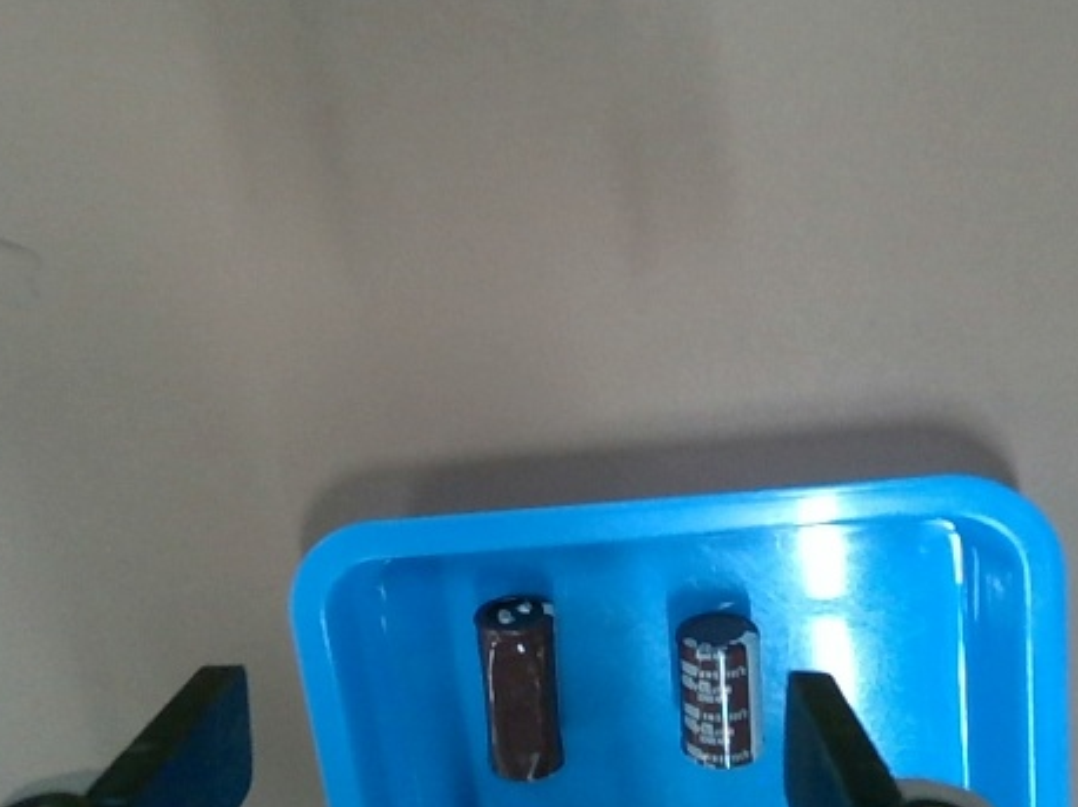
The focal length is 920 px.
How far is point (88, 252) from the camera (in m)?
0.336
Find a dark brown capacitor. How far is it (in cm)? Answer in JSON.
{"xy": [516, 629], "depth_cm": 32.2}
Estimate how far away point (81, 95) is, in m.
0.324
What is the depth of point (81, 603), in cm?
36.9
